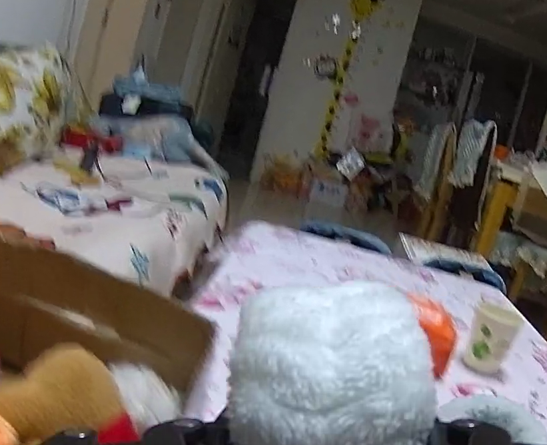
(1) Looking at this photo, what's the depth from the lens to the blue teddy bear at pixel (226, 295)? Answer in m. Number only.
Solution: No blue teddy bear in view
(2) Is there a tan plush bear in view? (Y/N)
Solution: Y
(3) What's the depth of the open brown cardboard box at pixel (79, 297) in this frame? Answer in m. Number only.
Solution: 0.29
